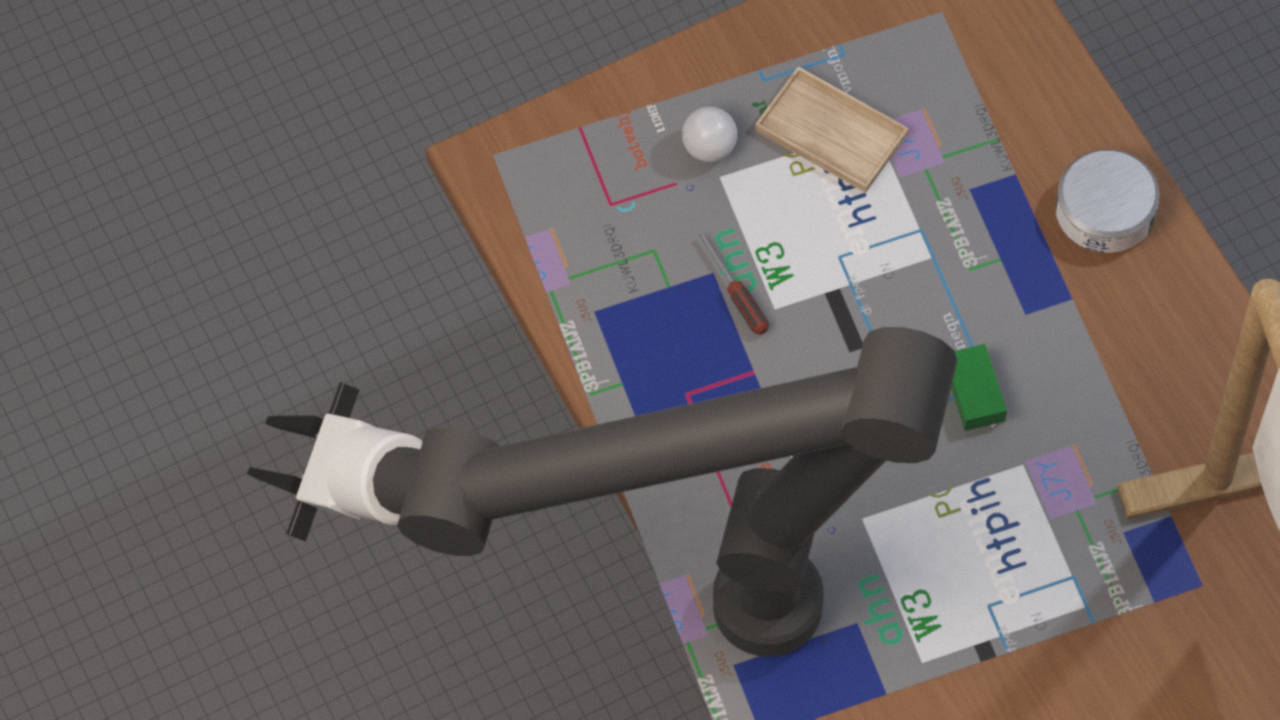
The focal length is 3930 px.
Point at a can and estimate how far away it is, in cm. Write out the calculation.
Pixel: (1107, 200)
Opposite edges: (1097, 251), (1117, 150)
Size in the image = √((1117 - 1097)² + (251 - 150)²) = 103 px
Actual size ≈ 8.9 cm
Depth = focal length · actual size / size in the image = 3930 · 8.9 / 103 = 339.6 cm
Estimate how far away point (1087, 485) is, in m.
3.217
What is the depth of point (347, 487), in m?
2.984
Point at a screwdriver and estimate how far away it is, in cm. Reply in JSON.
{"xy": [741, 297], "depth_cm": 328.2}
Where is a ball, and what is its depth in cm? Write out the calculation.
Pixel: (709, 134)
Opposite edges: (682, 134), (736, 134)
Size in the image = 736 - 682 = 54 px
Actual size ≈ 4.6 cm
Depth = focal length · actual size / size in the image = 3930 · 4.6 / 54 = 334.8 cm
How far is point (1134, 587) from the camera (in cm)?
317.7
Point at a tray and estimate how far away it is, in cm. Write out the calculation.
Pixel: (831, 129)
Opposite edges: (775, 97), (888, 161)
Size in the image = √((888 - 775)² + (161 - 97)²) = 130 px
Actual size ≈ 11.4 cm
Depth = focal length · actual size / size in the image = 3930 · 11.4 / 130 = 344.6 cm
